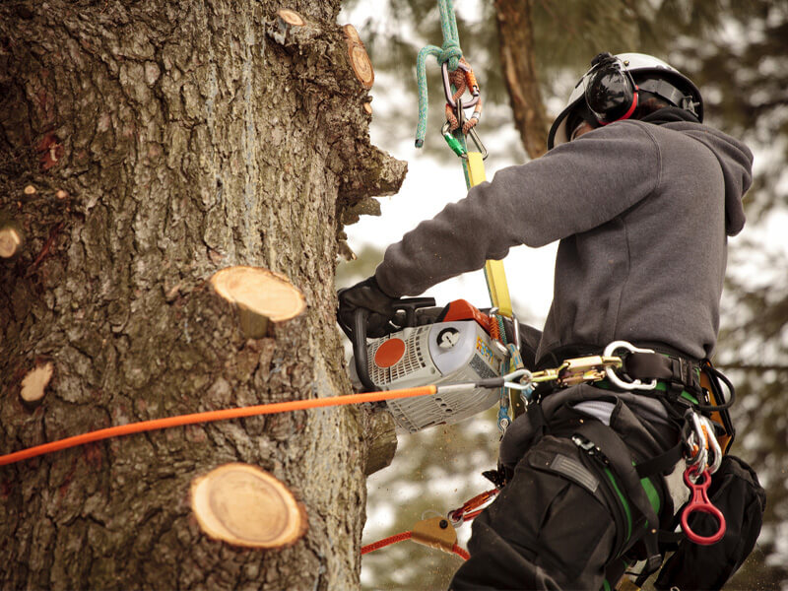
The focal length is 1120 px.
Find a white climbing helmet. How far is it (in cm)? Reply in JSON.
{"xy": [623, 95], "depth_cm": 215.3}
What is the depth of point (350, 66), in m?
2.068
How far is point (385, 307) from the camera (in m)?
2.156
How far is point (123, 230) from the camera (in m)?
1.814
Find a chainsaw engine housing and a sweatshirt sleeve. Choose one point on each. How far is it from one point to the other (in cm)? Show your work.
Chainsaw engine housing: at (435, 367), depth ≈ 210.8 cm
Sweatshirt sleeve: at (527, 208), depth ≈ 196.7 cm
Gap in the image plane ≈ 32.7 cm
Depth gap = 210.8 - 196.7 = 14.1 cm
Straight-line distance = sqrt(gap in the image plane^2 + depth gap^2) = sqrt(32.7^2 + 14.1^2) = 35.6 cm
